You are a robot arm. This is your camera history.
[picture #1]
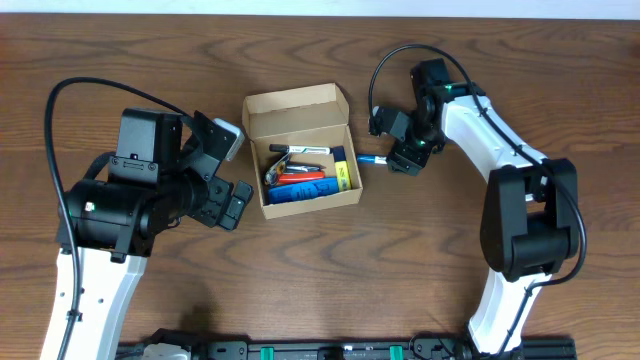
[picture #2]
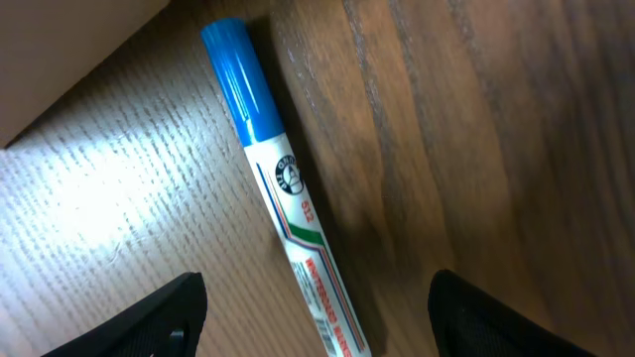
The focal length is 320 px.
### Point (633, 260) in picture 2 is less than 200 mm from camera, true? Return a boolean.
true

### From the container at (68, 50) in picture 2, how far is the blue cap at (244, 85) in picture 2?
51 mm

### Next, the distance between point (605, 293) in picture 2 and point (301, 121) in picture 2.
135 mm

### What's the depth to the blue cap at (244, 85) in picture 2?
100 mm

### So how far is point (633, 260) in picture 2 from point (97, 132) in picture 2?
207 mm

